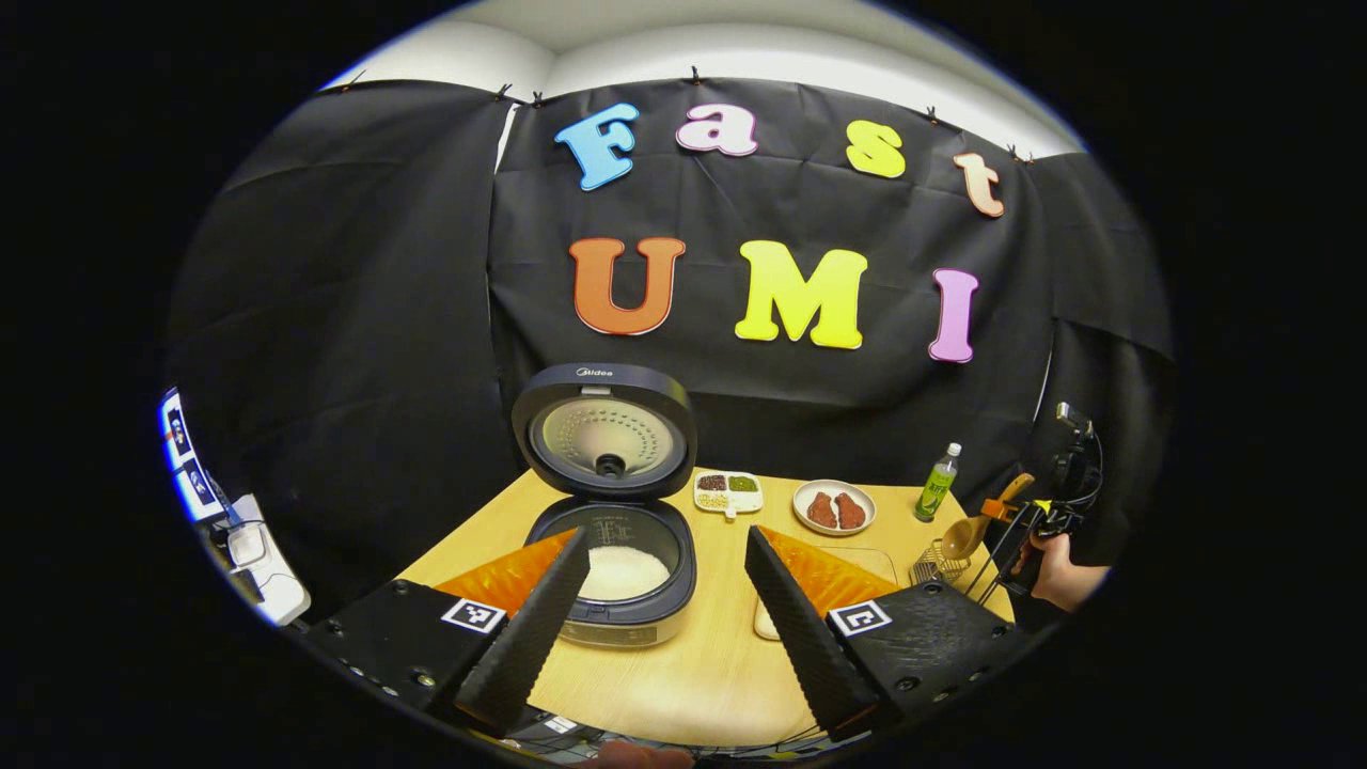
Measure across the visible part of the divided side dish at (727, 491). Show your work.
Actual size ≈ 14.8 cm
Edge pixels: (693, 491), (763, 496)
Size in pixels = √((763 - 693)² + (496 - 491)²) = 70 px
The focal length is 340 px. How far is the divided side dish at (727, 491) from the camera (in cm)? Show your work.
Distance from the camera = focal length × actual size / size in pixels = 340 × 14.8 / 70 = 71.9 cm
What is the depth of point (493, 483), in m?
0.960
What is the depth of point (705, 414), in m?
0.890
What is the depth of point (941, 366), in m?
0.730
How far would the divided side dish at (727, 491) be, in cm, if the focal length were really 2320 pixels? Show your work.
Distance from the camera = focal length × actual size / size in pixels = 2320 × 14.8 / 70 = 490.5 cm
